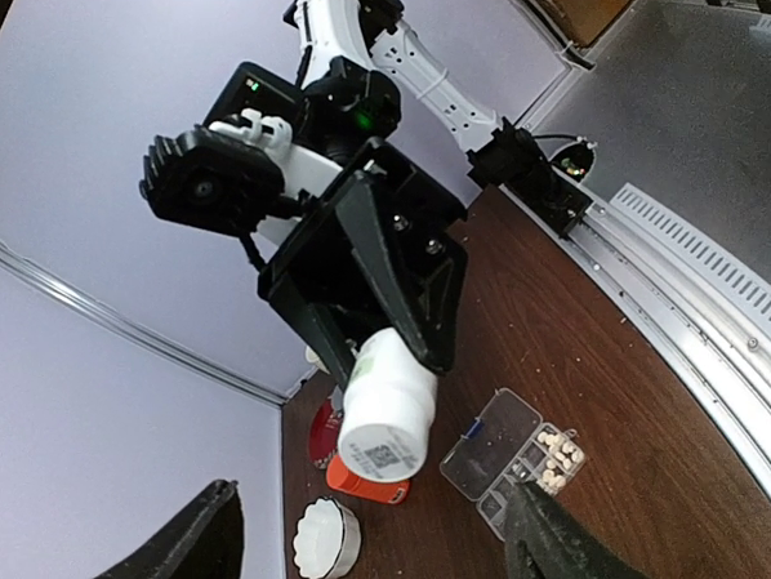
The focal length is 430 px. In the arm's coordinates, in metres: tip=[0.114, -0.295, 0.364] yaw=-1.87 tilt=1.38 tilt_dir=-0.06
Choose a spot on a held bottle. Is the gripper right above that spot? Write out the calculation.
Held bottle: pixel (388, 413)
Where the gripper would land: (708, 546)
Error right in the picture ≈ -0.001 m
Error up in the picture ≈ 0.029 m
Picture right, in the arm's axes = (cos(yaw), sin(yaw)) = (cos(-1.87), sin(-1.87)) = (-0.295, -0.956)
Picture up, in the arm's axes = (-sin(yaw), cos(yaw)) = (0.956, -0.295)
Move = error right × picture right + error up × picture up = -0.001 × (-0.295, -0.956) + 0.029 × (0.956, -0.295) = (0.028, -0.008) m
Target = tip + move = (0.114, -0.295) + (0.028, -0.008) = (0.142, -0.303) m
Distance to move = √(0.028² + (-0.008)²) = 0.029 m
Lined up (within 0.02 m)? 0.029 ≥ 0.02, so no
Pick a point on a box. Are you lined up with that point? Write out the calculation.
Box: pixel (497, 448)
Where the gripper would land: (708, 546)
Error right in the picture ≈ -0.184 m
Error up in the picture ≈ 0.184 m
Picture right, in the arm's axes = (cos(yaw), sin(yaw)) = (cos(-1.87), sin(-1.87)) = (-0.295, -0.956)
Picture up, in the arm's axes = (-sin(yaw), cos(yaw)) = (0.956, -0.295)
Move = error right × picture right + error up × picture up = -0.184 × (-0.295, -0.956) + 0.184 × (0.956, -0.295) = (0.230, 0.122) m
Target = tip + move = (0.114, -0.295) + (0.230, 0.122) = (0.344, -0.173) m
Distance to move = √(0.230² + 0.122²) = 0.260 m
Lined up (within 0.02 m)? 0.260 ≥ 0.02, so no
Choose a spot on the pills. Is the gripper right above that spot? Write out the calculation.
Pills: pixel (558, 454)
Where the gripper would land: (708, 546)
Error right in the picture ≈ -0.115 m
Error up in the picture ≈ 0.147 m
Picture right, in the arm's axes = (cos(yaw), sin(yaw)) = (cos(-1.87), sin(-1.87)) = (-0.295, -0.956)
Picture up, in the arm's axes = (-sin(yaw), cos(yaw)) = (0.956, -0.295)
Move = error right × picture right + error up × picture up = -0.115 × (-0.295, -0.956) + 0.147 × (0.956, -0.295) = (0.174, 0.067) m
Target = tip + move = (0.114, -0.295) + (0.174, 0.067) = (0.288, -0.228) m
Distance to move = √(0.174² + 0.067²) = 0.186 m
Lined up (within 0.02 m)? 0.186 ≥ 0.02, so no
